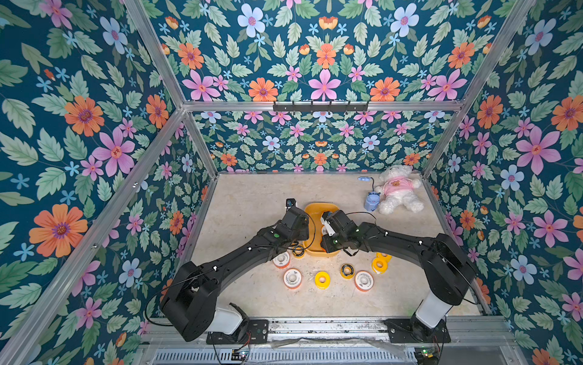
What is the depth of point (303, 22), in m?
0.73
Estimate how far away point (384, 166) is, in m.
1.24
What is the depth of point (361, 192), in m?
1.15
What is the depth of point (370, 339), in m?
0.74
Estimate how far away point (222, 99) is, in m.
0.94
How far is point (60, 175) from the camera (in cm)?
51.1
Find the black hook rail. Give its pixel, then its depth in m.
(292, 108), 0.937 m
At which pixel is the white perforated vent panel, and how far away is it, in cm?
(334, 357), 71.2 cm
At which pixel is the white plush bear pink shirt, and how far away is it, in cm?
(397, 187), 105.1 cm
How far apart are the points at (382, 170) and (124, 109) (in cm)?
113.0
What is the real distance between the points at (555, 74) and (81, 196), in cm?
129.6
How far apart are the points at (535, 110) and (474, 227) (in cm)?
46.2
